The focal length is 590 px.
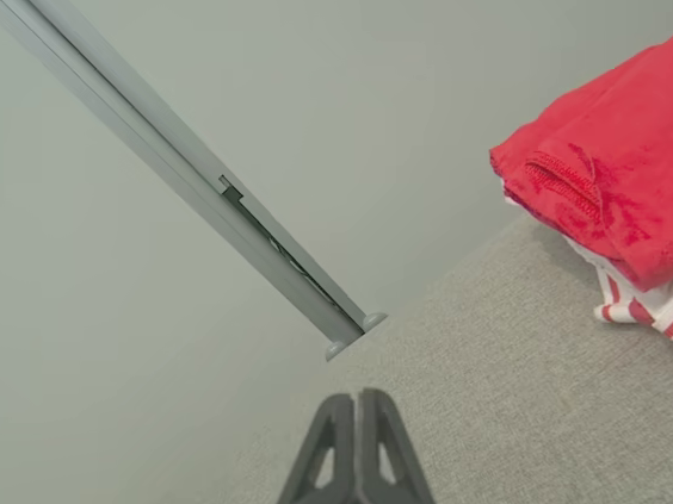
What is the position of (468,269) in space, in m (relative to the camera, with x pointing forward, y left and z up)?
(0.410, -0.090, -0.012)

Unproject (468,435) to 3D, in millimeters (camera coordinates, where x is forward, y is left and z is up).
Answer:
(256, -59, -83)

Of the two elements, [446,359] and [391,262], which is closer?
[446,359]

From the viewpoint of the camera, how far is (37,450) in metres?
0.856

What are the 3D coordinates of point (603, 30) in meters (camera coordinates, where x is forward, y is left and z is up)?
(0.683, -0.291, 0.240)

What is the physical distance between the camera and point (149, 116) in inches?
28.39

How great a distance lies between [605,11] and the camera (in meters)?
0.677

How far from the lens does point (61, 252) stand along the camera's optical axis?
765 millimetres

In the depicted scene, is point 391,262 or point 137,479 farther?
point 137,479

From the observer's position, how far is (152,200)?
0.749 m

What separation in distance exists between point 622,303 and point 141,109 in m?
0.610

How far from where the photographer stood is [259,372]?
0.827m

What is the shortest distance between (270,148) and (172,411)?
0.406 meters

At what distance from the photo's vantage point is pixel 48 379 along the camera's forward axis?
2.689 feet

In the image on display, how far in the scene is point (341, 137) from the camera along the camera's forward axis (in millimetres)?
722

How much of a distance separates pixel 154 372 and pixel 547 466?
2.305 feet

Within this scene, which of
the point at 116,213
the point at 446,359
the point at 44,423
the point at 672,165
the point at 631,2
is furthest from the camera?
the point at 44,423

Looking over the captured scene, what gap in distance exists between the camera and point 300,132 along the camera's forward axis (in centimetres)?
72.0

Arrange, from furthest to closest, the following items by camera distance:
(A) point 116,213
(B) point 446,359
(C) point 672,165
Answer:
(A) point 116,213
(B) point 446,359
(C) point 672,165

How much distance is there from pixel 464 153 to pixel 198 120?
31.3 centimetres

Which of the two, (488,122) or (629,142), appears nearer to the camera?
(629,142)

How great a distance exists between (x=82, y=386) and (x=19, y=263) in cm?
19.0

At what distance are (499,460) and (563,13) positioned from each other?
588 millimetres
